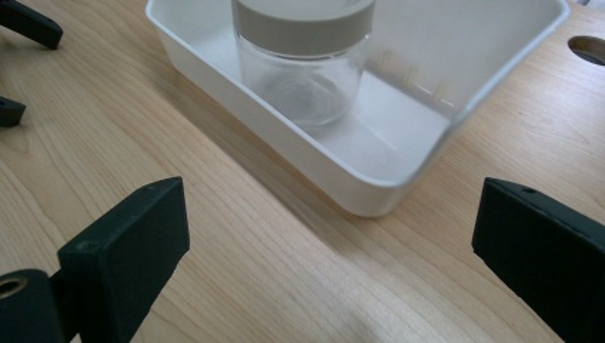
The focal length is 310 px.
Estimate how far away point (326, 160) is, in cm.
15.1
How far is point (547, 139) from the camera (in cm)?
22.7
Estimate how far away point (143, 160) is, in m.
0.206
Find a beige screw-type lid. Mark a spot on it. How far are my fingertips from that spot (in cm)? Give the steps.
Where the fingertips would meet: pixel (326, 189), depth ≈ 11.2 cm
Beige screw-type lid: pixel (297, 27), depth ≈ 14.4 cm
Ahead = object depth - fingertip depth = 14.4 - 11.2 = 3.2 cm
Right of the fingertips ≈ -1.1 cm
Down from the fingertips ≈ -7.3 cm
Straight-line distance = √(ahead² + right² + down²) = √(3.2² + (-1.1)² + (-7.3)²) = 8.0 cm
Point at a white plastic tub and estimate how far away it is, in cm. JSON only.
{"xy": [450, 45], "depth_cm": 21.2}
